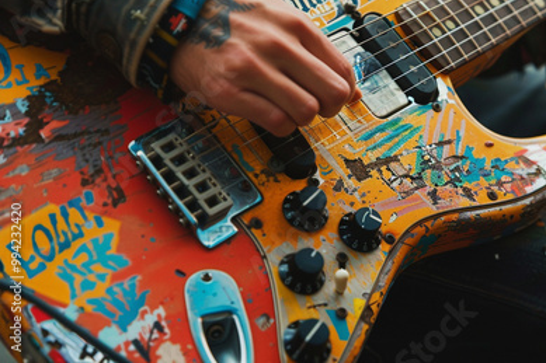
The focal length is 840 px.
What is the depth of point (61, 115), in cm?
50.9
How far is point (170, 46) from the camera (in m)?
0.496
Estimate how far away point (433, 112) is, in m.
0.588
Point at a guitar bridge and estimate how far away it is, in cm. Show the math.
Pixel: (195, 178)
Edge pixels: (153, 131), (236, 230)
Size in the image = √((236 - 153)² + (230 - 131)²) = 129 px
Actual size ≈ 7.8 cm
Depth = focal length · actual size / size in the image = 840 · 7.8 / 129 = 50.8 cm
